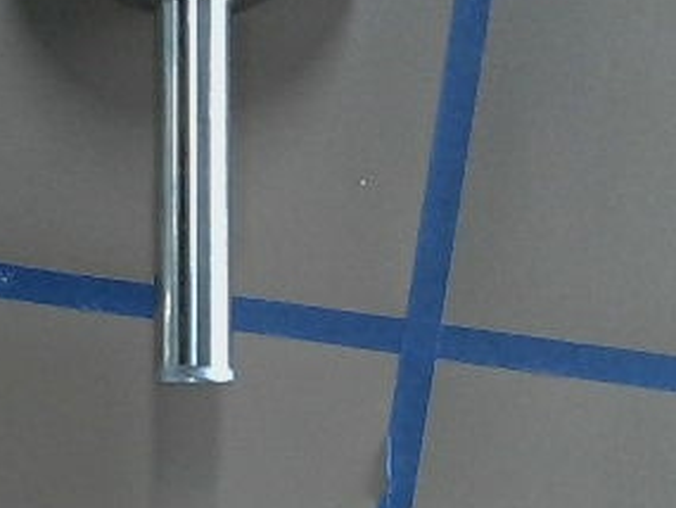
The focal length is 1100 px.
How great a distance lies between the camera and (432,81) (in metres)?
0.316

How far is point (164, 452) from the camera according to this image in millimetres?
304

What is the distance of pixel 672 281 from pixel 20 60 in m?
0.191

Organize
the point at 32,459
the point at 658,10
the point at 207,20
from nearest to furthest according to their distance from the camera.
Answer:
the point at 207,20 → the point at 32,459 → the point at 658,10

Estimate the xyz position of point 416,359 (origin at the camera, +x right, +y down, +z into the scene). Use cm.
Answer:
(2.2, 3.0, 31.1)

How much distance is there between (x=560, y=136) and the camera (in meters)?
0.318

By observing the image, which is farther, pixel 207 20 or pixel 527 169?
pixel 527 169

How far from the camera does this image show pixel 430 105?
1.035 feet

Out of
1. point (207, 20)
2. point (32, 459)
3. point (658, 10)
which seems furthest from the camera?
point (658, 10)

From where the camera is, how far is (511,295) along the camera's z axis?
31.5 centimetres

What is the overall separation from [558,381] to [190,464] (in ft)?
0.345

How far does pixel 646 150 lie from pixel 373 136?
2.94 inches

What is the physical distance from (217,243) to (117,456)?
82 mm

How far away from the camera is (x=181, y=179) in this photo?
260mm

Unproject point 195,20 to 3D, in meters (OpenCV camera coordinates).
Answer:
(-0.034, -0.055, 0.266)

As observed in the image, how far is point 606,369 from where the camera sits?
31.5 centimetres

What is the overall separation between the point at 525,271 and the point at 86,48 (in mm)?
137

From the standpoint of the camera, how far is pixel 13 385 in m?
0.301

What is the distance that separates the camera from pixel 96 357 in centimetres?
30.4

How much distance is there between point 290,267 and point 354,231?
2.0 cm

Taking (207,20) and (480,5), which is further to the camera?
(480,5)

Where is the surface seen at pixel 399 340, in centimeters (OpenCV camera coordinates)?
(1.7, 2.4, 31.1)
